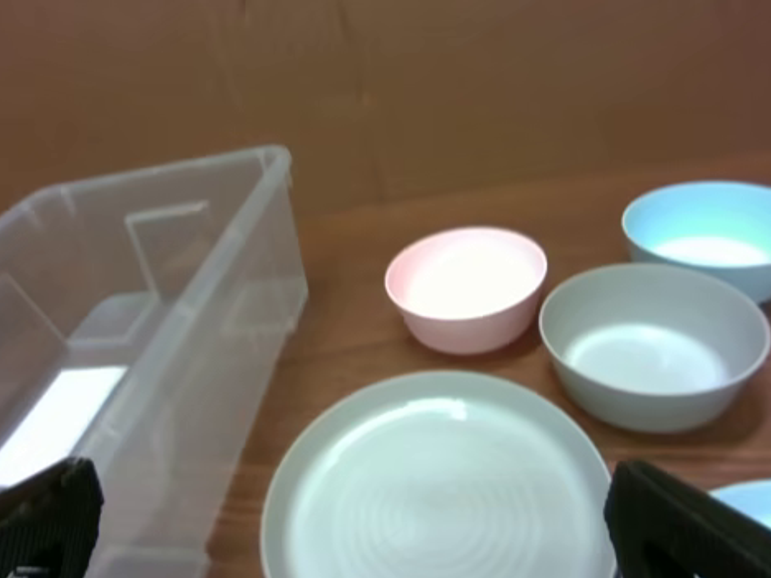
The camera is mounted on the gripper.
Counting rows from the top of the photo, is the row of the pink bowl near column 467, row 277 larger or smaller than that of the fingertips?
Smaller
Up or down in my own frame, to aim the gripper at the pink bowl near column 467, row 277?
Down
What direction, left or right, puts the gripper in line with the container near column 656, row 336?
Right
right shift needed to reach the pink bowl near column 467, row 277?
Yes
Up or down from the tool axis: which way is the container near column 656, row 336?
Down
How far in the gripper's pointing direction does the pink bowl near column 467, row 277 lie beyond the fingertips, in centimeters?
34.8 cm
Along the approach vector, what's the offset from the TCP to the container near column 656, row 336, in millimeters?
247 mm
